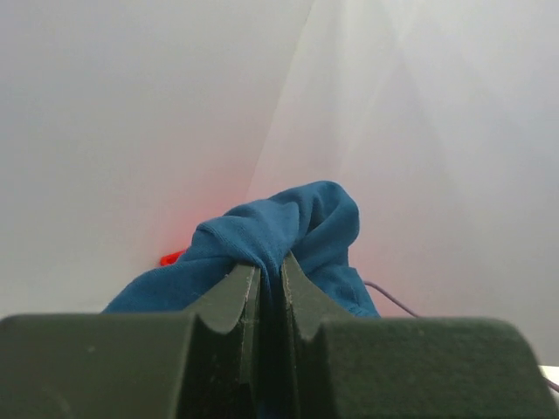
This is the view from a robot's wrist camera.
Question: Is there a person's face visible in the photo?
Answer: No, there isn't.

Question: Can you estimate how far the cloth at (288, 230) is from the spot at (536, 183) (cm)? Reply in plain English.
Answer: I get 71.1 cm.

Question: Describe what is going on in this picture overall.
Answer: A dark gripper at the bottom of the view is holding a bunched-up piece of blue-teal fabric. Behind it are plain, pale surfaces, with a bit of something red and a thin dark cord partly visible.

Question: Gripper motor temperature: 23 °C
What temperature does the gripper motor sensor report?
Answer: 23 °C

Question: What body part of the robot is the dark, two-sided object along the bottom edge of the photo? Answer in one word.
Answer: Gripper

